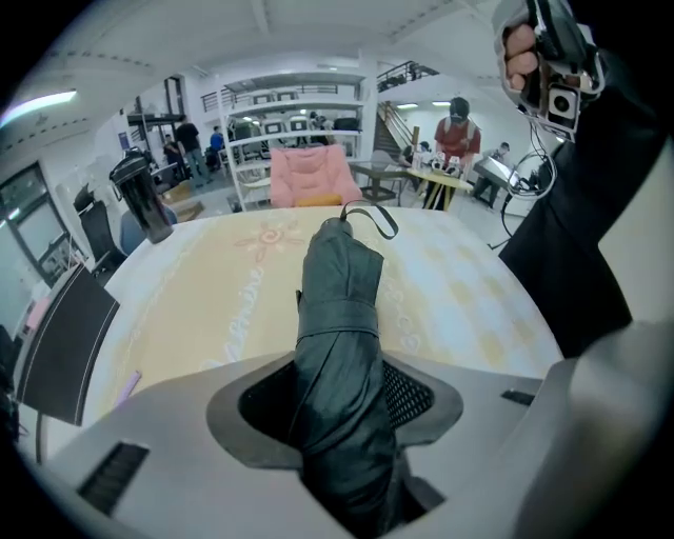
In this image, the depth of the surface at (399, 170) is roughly 4.7 feet.
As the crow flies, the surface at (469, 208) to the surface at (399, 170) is 7.2 feet.
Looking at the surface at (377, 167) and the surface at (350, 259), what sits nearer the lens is the surface at (350, 259).
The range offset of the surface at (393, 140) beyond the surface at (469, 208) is 6.2 feet.
